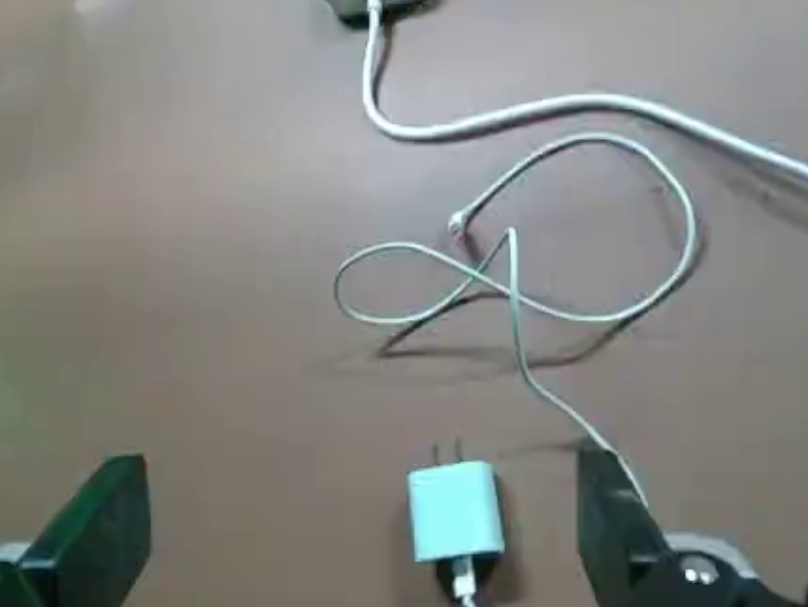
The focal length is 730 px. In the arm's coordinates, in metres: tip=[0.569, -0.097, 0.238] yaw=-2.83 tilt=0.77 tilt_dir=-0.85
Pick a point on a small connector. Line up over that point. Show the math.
Small connector: pixel (458, 223)
Where the gripper would land: (575, 575)
Offset right in the image: about -0.047 m
Offset up in the image: about 0.198 m
Image right, in the arm's axes = (cos(yaw), sin(yaw)) = (cos(-2.83), sin(-2.83)) = (-0.952, -0.307)
Image up, in the arm's axes = (-sin(yaw), cos(yaw)) = (0.307, -0.952)
Move = offset right * image right + offset up * image up = -0.047 * (-0.952, -0.307) + 0.198 * (0.307, -0.952) = (0.106, -0.174) m
New position = tip + move = (0.569, -0.097) + (0.106, -0.174) = (0.675, -0.271) m
Length of the move = sqrt(0.106^2 + (-0.174)^2) = 0.204 m
Lined up to begin with (within 0.02 m)? 0.204 >= 0.02, so no
